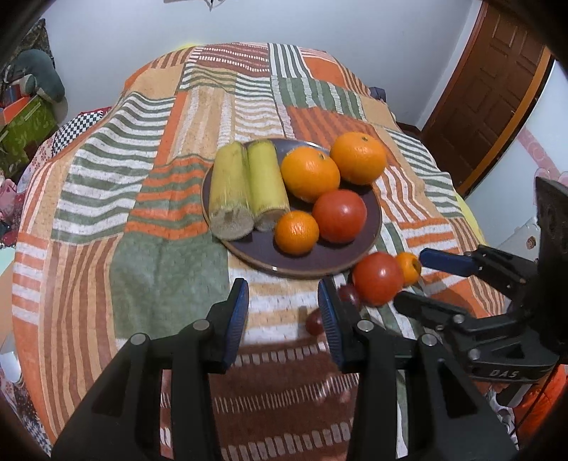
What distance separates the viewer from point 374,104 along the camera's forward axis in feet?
1.548

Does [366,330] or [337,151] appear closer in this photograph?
[366,330]

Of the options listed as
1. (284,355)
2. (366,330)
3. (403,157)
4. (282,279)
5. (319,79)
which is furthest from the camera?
(319,79)

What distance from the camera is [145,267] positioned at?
154 millimetres

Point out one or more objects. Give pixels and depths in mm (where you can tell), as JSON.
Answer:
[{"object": "striped patchwork cloth", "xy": [160, 248], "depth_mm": 173}, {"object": "dark plate", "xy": [320, 261], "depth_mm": 184}, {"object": "brown door", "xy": [490, 89]}, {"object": "loose tomato", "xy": [377, 278], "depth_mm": 158}]

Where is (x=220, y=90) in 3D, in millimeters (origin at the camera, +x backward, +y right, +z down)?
(-318, -114, -243)

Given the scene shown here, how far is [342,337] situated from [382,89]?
1605mm

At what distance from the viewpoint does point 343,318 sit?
8.1cm

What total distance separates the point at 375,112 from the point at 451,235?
36.7 centimetres

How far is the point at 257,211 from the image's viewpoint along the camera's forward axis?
0.598ft

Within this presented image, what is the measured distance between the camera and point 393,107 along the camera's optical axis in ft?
5.118

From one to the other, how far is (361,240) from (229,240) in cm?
12.4

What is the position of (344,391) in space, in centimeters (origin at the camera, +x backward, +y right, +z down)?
(-11.7, 4.1, 11.4)

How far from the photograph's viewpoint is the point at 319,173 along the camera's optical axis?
0.202 m

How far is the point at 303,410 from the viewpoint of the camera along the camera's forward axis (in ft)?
0.354

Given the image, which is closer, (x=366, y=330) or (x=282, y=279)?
(x=366, y=330)

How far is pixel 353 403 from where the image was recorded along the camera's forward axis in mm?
111

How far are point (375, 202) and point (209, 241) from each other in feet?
0.598
